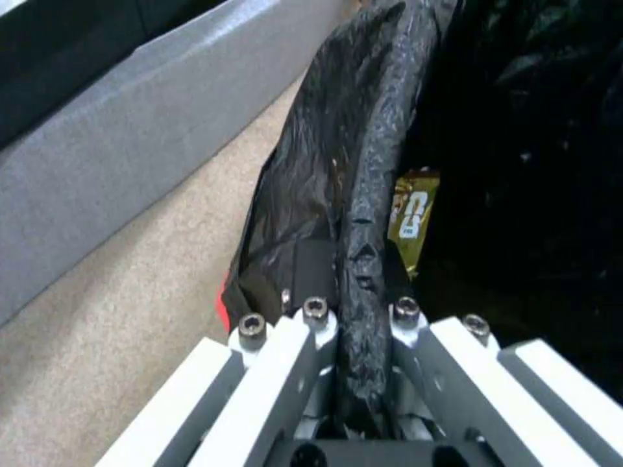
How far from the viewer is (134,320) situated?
0.45 metres

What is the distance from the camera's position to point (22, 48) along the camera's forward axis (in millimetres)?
310

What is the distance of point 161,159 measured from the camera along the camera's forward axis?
0.51 metres

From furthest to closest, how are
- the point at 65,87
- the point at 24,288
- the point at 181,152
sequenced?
1. the point at 181,152
2. the point at 24,288
3. the point at 65,87

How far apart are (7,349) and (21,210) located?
15.0 centimetres

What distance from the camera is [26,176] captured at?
1.208 ft

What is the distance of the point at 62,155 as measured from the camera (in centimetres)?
39.0

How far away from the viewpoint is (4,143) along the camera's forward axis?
0.34 meters

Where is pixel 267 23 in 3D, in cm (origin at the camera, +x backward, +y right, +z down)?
(-56.7, -8.0, -28.4)

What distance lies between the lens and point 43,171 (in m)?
0.38

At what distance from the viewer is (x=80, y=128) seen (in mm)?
394

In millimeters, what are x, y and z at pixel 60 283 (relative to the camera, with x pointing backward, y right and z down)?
(-463, -374, 56)

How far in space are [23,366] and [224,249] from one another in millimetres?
281

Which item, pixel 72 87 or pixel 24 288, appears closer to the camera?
pixel 72 87

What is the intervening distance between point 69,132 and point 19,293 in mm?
187

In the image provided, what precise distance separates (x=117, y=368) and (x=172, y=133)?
0.893 ft

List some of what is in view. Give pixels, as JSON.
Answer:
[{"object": "yellow-black wrapper", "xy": [410, 214]}]

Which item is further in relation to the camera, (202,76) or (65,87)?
(202,76)
